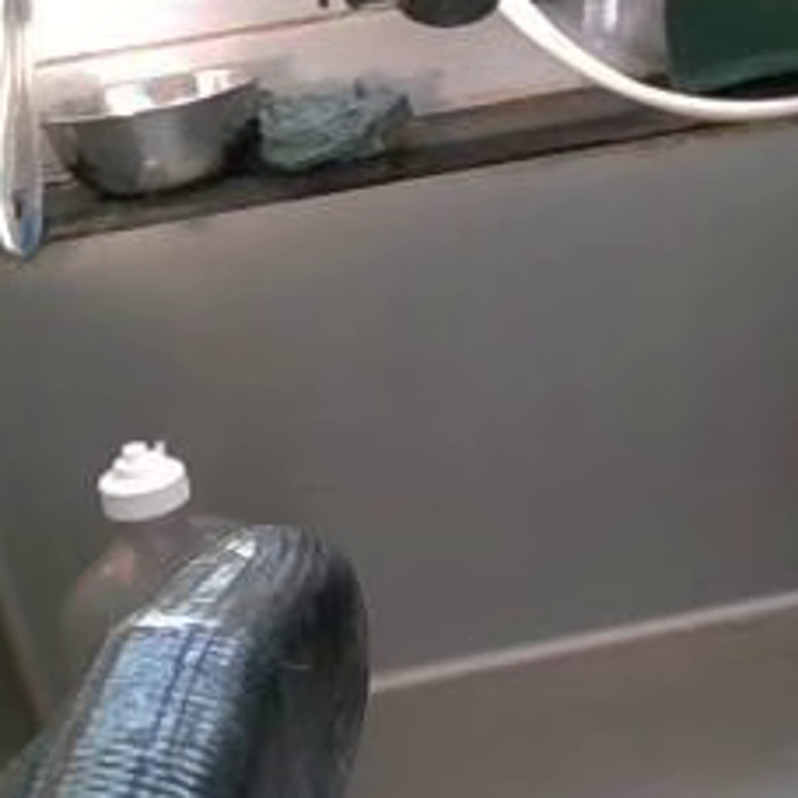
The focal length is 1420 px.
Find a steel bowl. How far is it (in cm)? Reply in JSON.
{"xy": [155, 131], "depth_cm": 50.5}
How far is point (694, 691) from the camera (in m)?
0.58
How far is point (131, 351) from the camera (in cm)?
53.4
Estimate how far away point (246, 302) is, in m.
0.53
